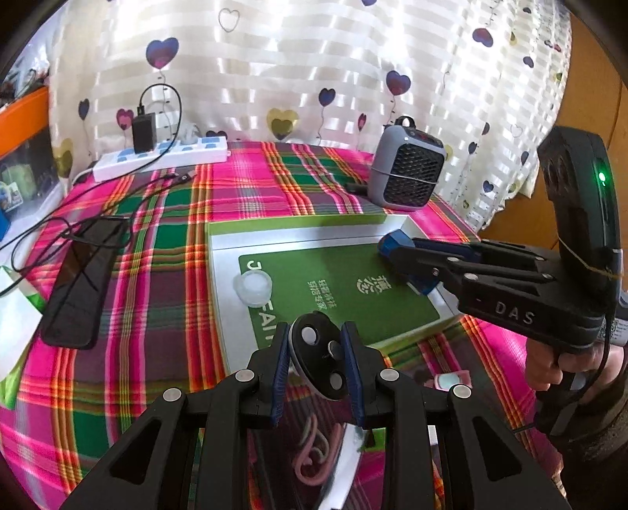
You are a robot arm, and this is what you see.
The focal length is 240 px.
how far apart the surface at column 451, row 347 and the surface at column 294, row 122
No need to be exact.
Answer: 49 cm
Between the surface at column 294, row 122 and the surface at column 172, row 331, which is nearer the lens?
Answer: the surface at column 172, row 331
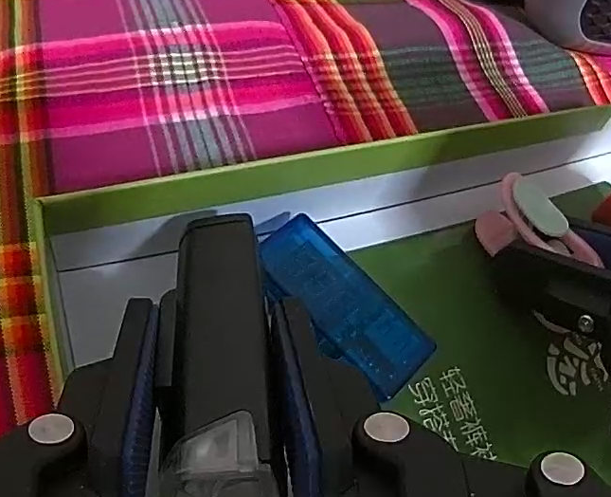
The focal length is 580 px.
how far apart the surface at column 350, row 430 and the surface at column 80, row 175
No need to be exact.
Answer: 12 cm
Between the surface at column 350, row 430 and the surface at column 525, row 360, which is nearer the lens?
Answer: the surface at column 350, row 430
